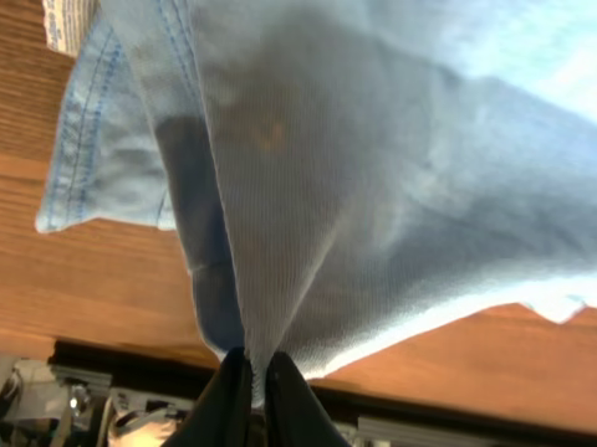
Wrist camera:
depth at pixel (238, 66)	0.12 m
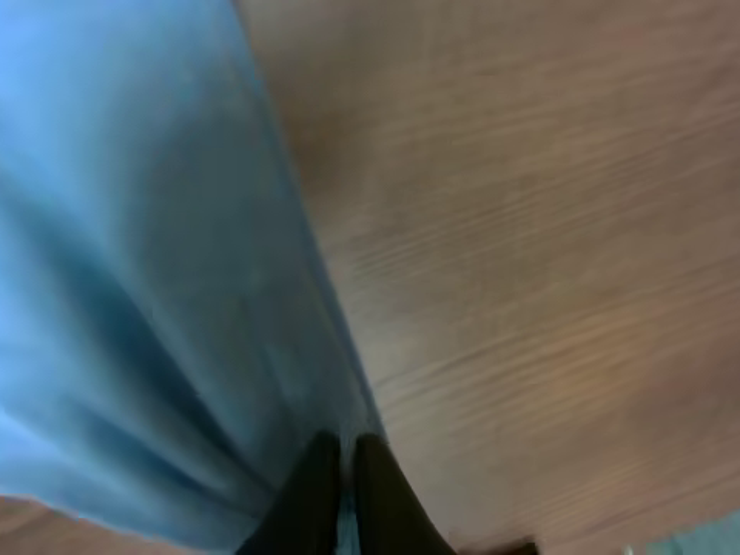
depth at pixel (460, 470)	0.35 m
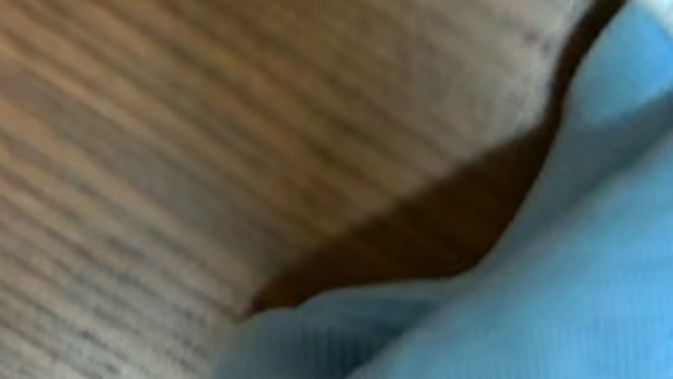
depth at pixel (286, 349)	0.10 m
